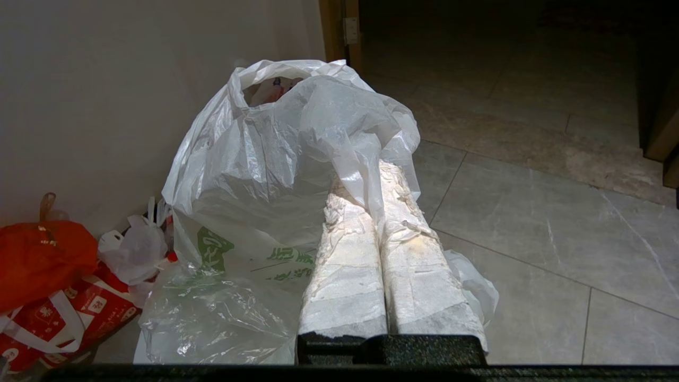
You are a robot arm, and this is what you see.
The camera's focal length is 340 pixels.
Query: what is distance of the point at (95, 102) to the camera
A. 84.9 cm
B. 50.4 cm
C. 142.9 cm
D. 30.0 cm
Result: A
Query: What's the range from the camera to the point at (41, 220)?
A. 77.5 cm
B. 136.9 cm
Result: A
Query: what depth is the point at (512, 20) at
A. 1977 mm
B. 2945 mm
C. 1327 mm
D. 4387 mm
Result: A
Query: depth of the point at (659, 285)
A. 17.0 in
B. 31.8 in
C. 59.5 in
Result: B
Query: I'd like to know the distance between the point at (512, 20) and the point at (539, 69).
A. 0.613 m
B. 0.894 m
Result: A
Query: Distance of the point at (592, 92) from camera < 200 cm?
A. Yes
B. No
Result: A
